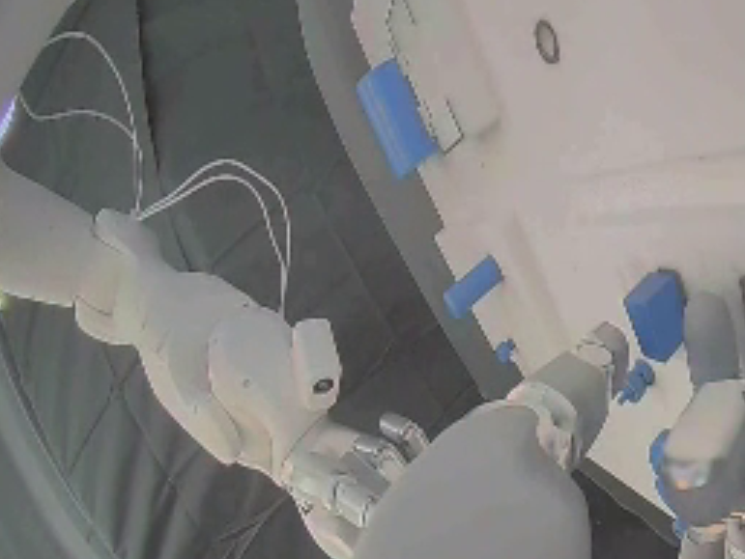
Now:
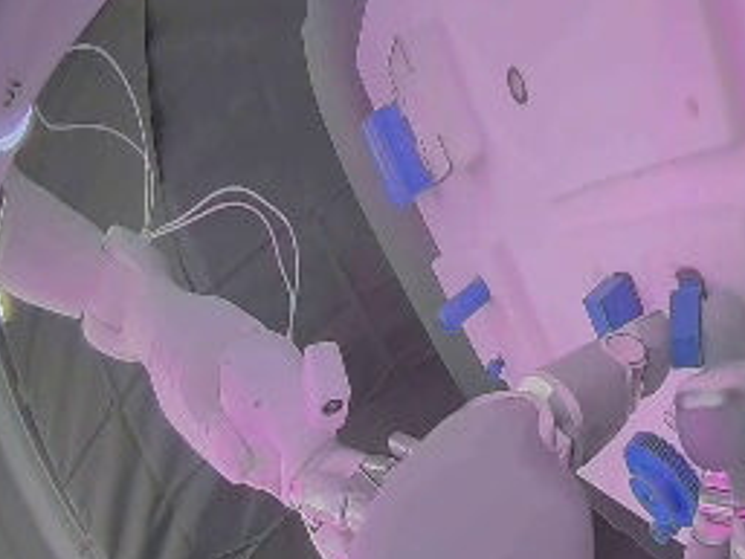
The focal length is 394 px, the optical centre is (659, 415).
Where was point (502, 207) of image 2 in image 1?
[520, 181]
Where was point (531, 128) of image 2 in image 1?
[563, 92]
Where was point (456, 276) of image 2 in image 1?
[464, 254]
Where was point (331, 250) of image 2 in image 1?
[329, 221]
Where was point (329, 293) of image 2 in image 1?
[326, 266]
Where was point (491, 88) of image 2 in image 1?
[513, 44]
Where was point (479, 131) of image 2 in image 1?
[495, 95]
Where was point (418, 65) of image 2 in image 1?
[425, 18]
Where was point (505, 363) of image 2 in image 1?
[517, 346]
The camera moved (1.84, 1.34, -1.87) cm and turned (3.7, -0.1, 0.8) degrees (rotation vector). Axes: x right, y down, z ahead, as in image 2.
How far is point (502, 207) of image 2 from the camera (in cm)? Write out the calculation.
In image 1: (520, 181)
Lens distortion: too large to triangulate
Depth by eye ≈ 20.3 cm
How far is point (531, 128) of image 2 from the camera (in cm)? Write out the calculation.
In image 1: (563, 92)
Lens distortion: too large to triangulate
Depth by eye ≈ 14.1 cm
